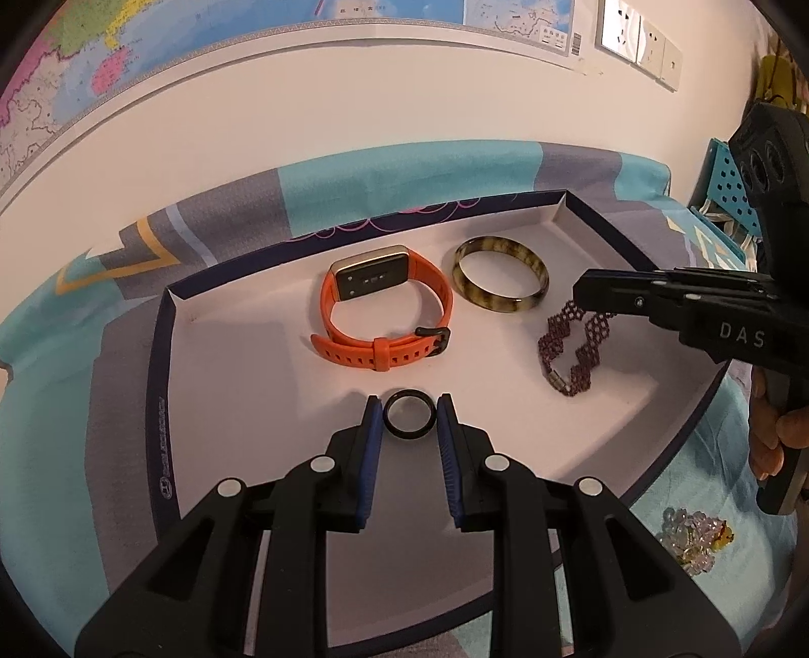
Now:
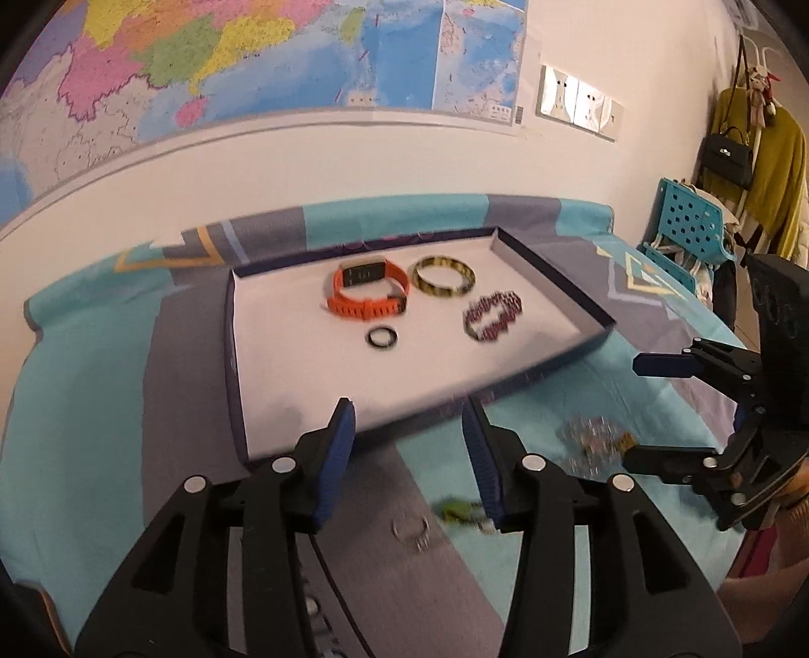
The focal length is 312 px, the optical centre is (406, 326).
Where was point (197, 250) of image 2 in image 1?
[141, 251]
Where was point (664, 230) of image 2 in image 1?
[713, 196]
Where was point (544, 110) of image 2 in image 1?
[604, 42]
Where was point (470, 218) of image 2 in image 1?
[518, 175]
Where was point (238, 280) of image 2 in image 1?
[180, 302]
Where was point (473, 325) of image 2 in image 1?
[553, 363]
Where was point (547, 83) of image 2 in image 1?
[607, 11]
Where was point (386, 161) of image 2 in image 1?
[399, 93]
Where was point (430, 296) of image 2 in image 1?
[483, 311]
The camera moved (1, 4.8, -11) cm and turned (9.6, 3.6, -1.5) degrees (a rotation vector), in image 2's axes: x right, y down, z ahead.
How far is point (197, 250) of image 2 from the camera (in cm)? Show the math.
Same point in image 1: (141, 251)
Lens distortion: too large to triangulate
Depth by eye ≈ 27.7 cm
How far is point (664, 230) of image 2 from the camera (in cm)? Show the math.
Same point in image 1: (713, 196)
Lens distortion: too large to triangulate
Depth by eye ≈ 65.2 cm
